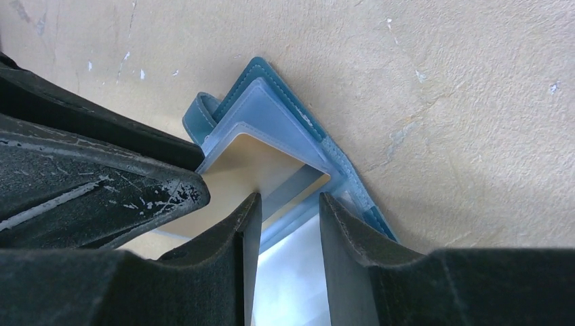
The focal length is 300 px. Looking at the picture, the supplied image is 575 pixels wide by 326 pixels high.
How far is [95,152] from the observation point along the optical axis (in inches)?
3.51

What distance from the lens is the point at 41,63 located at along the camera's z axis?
0.949 ft

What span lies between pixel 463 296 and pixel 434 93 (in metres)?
0.112

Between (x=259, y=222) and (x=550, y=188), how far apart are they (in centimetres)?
11.6

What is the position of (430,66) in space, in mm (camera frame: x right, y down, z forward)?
(58, -43, 123)

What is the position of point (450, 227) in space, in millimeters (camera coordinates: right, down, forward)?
(71, 26, 131)

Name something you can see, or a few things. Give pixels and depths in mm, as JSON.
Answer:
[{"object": "orange-yellow credit card", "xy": [247, 170], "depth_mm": 140}]

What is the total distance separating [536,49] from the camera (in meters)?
0.105

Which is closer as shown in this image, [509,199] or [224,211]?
[509,199]

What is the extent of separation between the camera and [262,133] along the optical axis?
136mm

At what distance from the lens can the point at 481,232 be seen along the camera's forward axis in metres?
0.125

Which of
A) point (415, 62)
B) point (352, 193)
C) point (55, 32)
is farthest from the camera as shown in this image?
point (55, 32)

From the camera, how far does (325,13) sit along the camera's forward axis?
14.1cm

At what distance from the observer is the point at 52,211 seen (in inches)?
3.62

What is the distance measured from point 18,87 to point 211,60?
0.100 metres

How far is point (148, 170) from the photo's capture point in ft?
0.318

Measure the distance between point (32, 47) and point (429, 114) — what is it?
0.373 metres

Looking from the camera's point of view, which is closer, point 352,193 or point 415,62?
point 415,62
